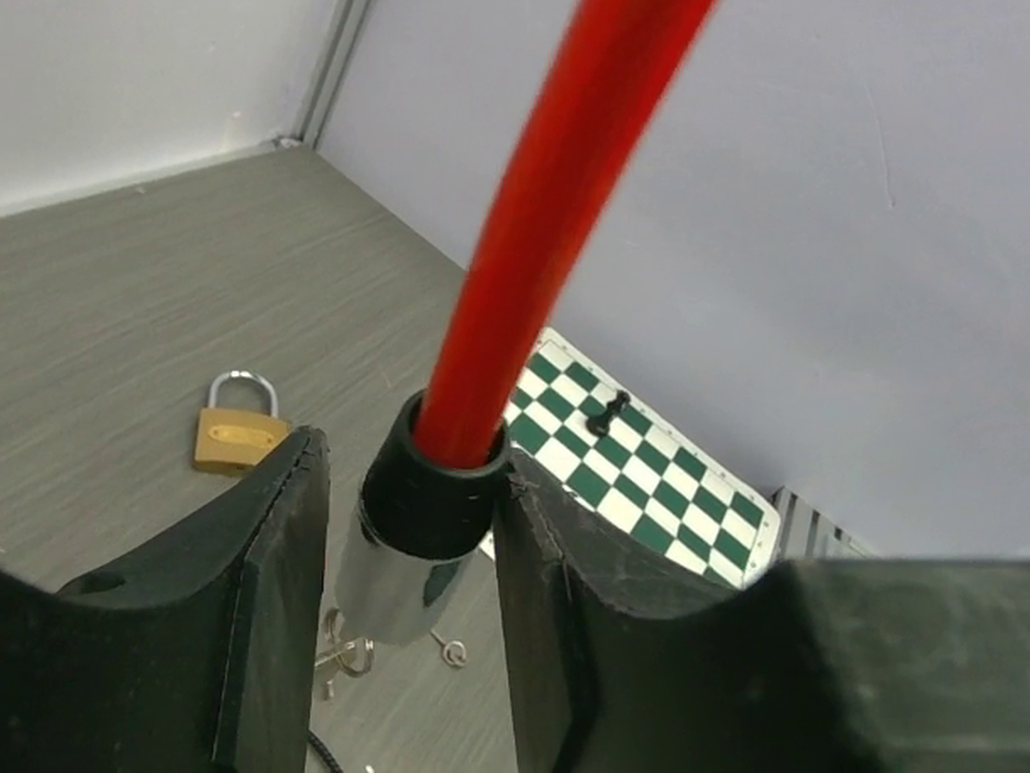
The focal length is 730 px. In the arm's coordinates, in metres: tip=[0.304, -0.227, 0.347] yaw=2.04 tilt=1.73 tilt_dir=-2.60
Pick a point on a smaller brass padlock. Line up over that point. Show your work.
Smaller brass padlock: pixel (241, 434)
Spot straight below the gripper: below the image
Error right in the image ~ -0.021 m
Error up in the image ~ 0.284 m
Image right, in the arm's axes = (cos(yaw), sin(yaw)) = (cos(2.04), sin(2.04)) = (-0.452, 0.892)
Image up, in the arm's axes = (-sin(yaw), cos(yaw)) = (-0.892, -0.452)
Move = error right * image right + error up * image up = -0.021 * (-0.452, 0.892) + 0.284 * (-0.892, -0.452) = (-0.244, -0.147) m
Target = tip + move = (0.304, -0.227) + (-0.244, -0.147) = (0.060, -0.374) m
Length of the move = sqrt((-0.244)**2 + (-0.147)**2) = 0.285 m
Lined up to begin with (within 0.02 m)? 0.285 >= 0.02, so no
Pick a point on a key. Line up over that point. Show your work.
Key: pixel (456, 655)
Spot straight below the gripper: below the image
Error right in the image ~ 0.160 m
Error up in the image ~ 0.159 m
Image right, in the arm's axes = (cos(yaw), sin(yaw)) = (cos(2.04), sin(2.04)) = (-0.452, 0.892)
Image up, in the arm's axes = (-sin(yaw), cos(yaw)) = (-0.892, -0.452)
Move = error right * image right + error up * image up = 0.160 * (-0.452, 0.892) + 0.159 * (-0.892, -0.452) = (-0.214, 0.071) m
Target = tip + move = (0.304, -0.227) + (-0.214, 0.071) = (0.090, -0.156) m
Length of the move = sqrt((-0.214)**2 + 0.071**2) = 0.225 m
Lined up to begin with (within 0.02 m)? 0.225 >= 0.02, so no
